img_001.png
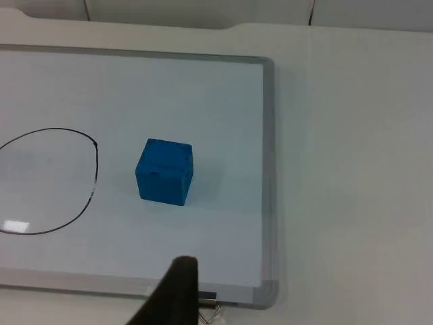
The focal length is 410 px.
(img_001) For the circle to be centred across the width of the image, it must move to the right.
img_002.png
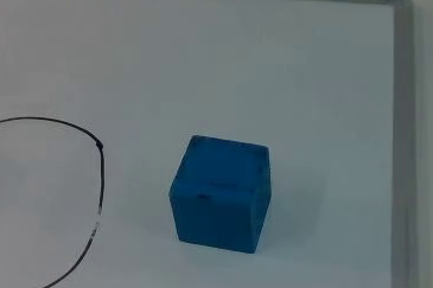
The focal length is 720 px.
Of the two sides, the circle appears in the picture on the left.
